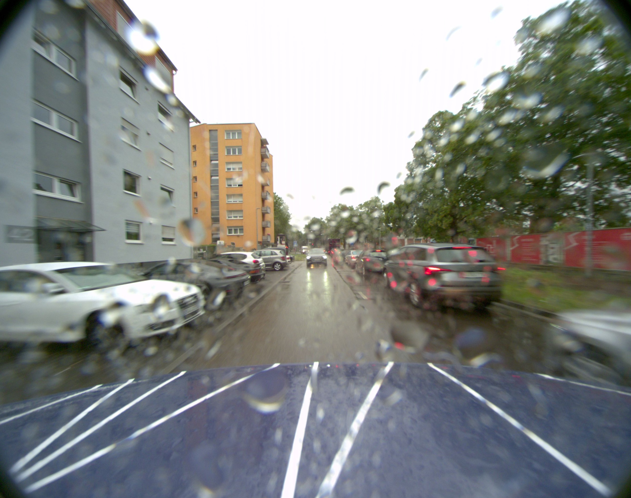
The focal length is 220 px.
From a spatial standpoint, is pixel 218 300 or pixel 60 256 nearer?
pixel 218 300

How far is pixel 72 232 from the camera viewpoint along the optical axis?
9.60 meters

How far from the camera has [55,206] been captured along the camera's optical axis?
9039 millimetres

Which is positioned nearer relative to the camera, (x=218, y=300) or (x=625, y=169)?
(x=218, y=300)

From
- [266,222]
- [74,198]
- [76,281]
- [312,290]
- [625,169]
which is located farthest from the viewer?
[266,222]

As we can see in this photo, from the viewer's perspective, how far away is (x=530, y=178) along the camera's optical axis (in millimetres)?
13813

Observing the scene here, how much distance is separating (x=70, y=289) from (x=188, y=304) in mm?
2295

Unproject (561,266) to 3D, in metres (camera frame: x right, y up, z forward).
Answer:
(10.39, -0.64, 9.42)

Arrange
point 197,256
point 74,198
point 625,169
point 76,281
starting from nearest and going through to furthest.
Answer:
point 76,281
point 74,198
point 625,169
point 197,256

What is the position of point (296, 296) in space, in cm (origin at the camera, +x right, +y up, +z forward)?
(-74, -161, 803)

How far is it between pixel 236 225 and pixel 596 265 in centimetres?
3872

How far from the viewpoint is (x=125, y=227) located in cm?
1214

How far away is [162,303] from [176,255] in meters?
14.3

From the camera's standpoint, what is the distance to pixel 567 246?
361 inches

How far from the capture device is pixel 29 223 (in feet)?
26.2

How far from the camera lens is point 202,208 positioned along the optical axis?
3851 cm

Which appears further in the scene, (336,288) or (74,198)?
(74,198)

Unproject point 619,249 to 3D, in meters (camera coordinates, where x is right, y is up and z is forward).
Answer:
(10.36, 0.06, 7.59)

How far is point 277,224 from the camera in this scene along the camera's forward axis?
58.5 m

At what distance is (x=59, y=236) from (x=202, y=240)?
30.9m

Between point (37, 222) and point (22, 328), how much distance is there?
8142 mm

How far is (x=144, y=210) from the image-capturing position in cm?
1329

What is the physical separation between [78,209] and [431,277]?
14.3 meters
